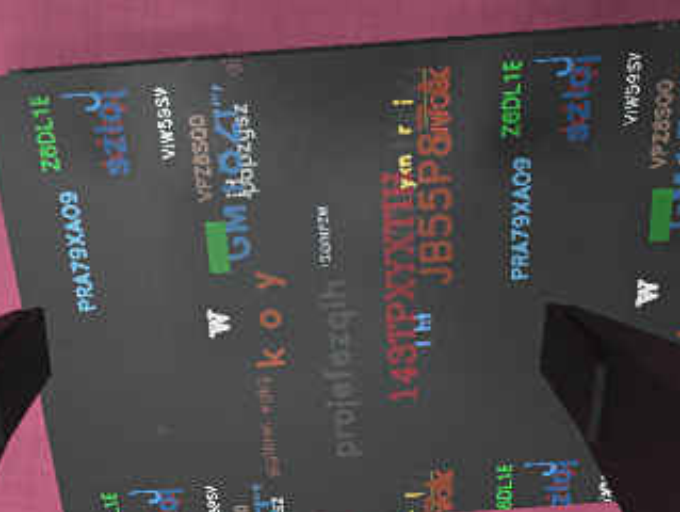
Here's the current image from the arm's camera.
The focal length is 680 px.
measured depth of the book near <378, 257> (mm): 183
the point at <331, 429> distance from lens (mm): 201
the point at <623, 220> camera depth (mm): 185
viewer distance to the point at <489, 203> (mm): 180
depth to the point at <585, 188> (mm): 181
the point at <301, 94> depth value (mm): 166
